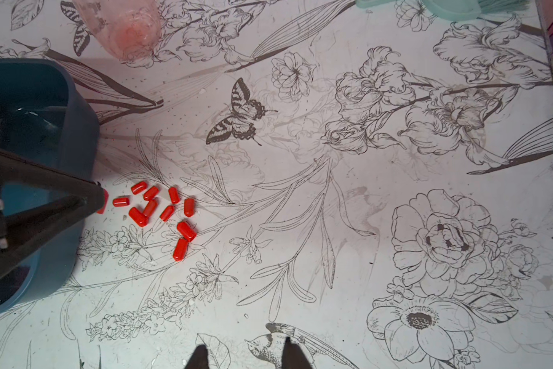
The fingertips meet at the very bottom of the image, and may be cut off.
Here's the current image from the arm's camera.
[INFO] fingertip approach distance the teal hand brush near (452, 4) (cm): 32.5
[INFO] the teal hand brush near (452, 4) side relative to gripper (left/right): right
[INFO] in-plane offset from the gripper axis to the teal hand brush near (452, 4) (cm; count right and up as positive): [24.8, 16.0]
